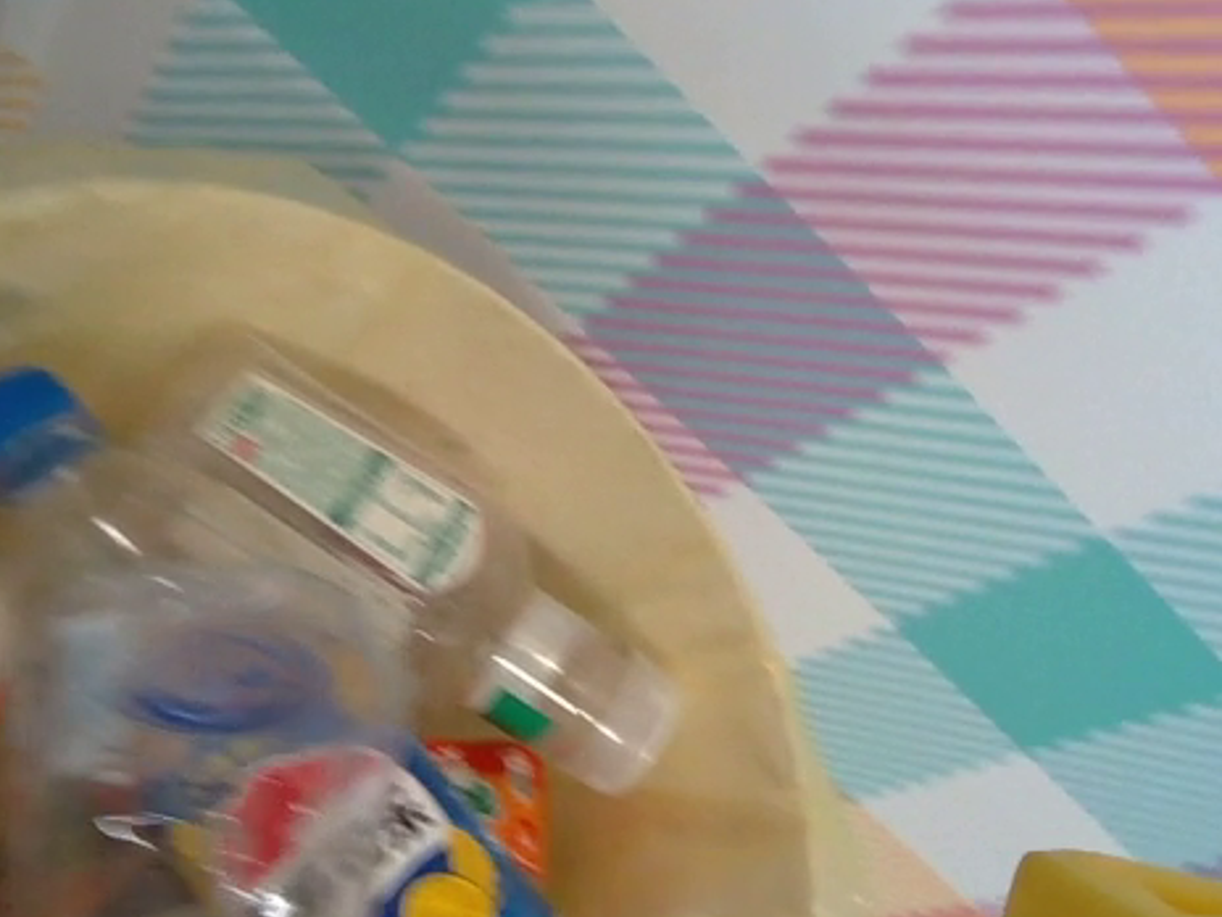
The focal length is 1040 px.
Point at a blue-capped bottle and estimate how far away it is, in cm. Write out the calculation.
Position in the image: (19, 428)
Endpoints: (34, 367), (125, 563)
Span in pixels = √((125 - 34)² + (563 - 367)²) = 216 px
Physical span ≈ 5.0 cm
Distance from the camera = focal length · physical span / span in pixels = 1040 · 5.0 / 216 = 24.1 cm
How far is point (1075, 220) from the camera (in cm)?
29.1
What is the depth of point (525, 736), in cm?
29.0
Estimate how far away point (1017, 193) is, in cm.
29.2
